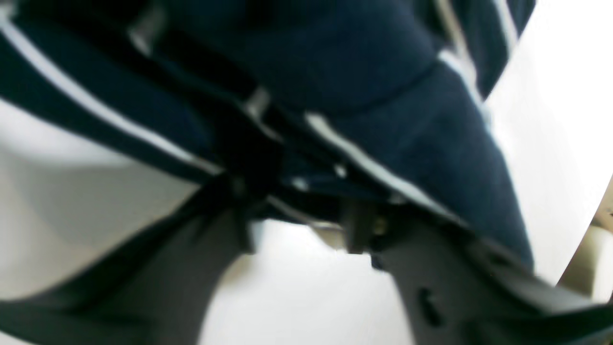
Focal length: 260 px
- true distance point (10,124) to point (581,45): 36.6 cm
- sensor-to-point (73,197) distance: 9.2 cm
- farther object (point (289,284) | point (111,194)): point (289,284)
- point (111,194) ↔ point (100,186) distance: 0.5 cm
